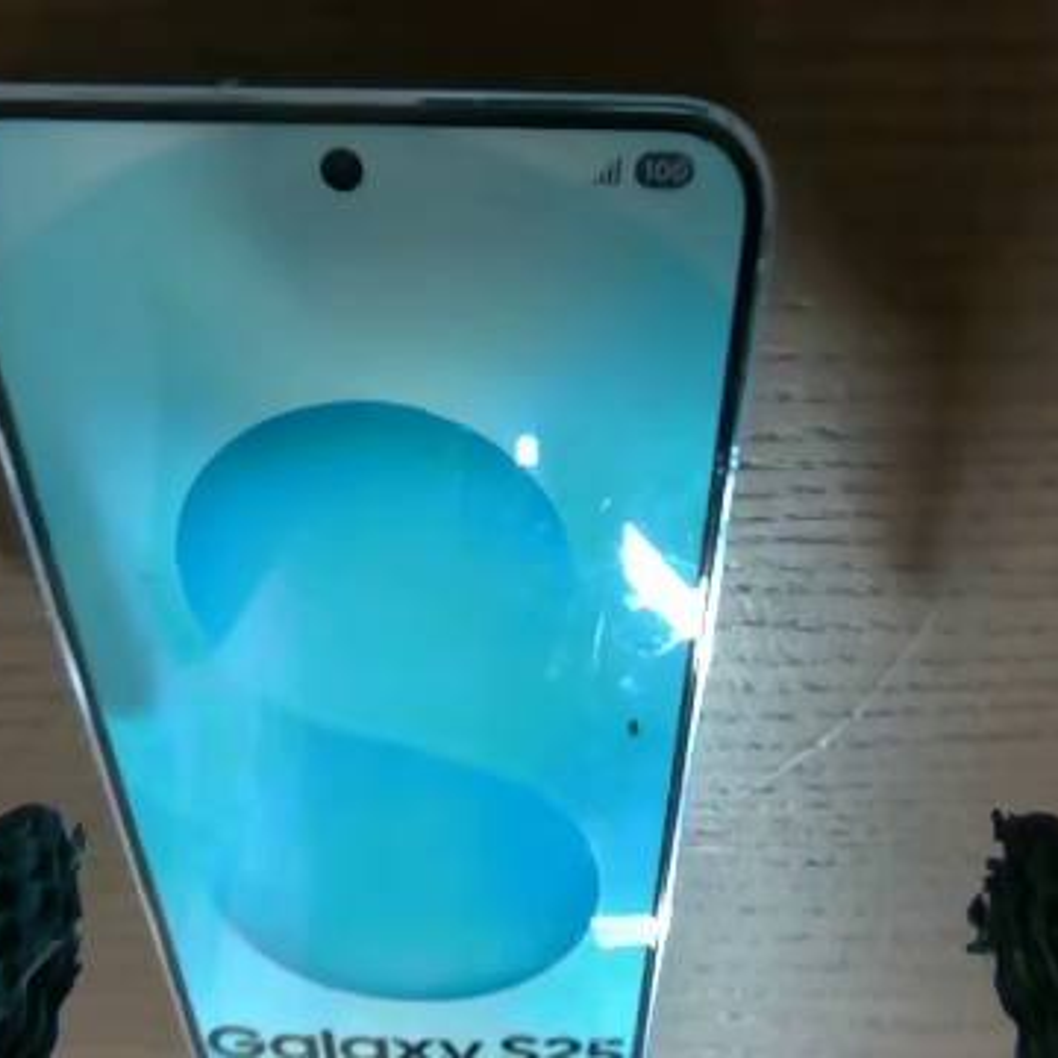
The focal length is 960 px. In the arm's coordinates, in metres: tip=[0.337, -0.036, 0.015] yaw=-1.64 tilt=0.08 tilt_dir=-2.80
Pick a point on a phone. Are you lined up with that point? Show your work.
Phone: at (360, 312)
Spot straight below the gripper: (514, 752)
Offset right in the picture ≈ -0.014 m
Offset up in the picture ≈ 0.051 m
Picture right, in the arm's axes = (cos(yaw), sin(yaw)) = (cos(-1.64), sin(-1.64)) = (-0.069, -0.998)
Picture up, in the arm's axes = (-sin(yaw), cos(yaw)) = (0.998, -0.069)
Move = offset right × picture right + offset up × picture up = -0.014 × (-0.069, -0.998) + 0.051 × (0.998, -0.069) = (0.052, 0.010) m
New position = tip + move = (0.337, -0.036) + (0.052, 0.010) = (0.389, -0.026) m
Distance to move = √(0.052² + 0.010²) = 0.053 m
Lined up (within 0.02 m)? 0.053 ≥ 0.02, so no
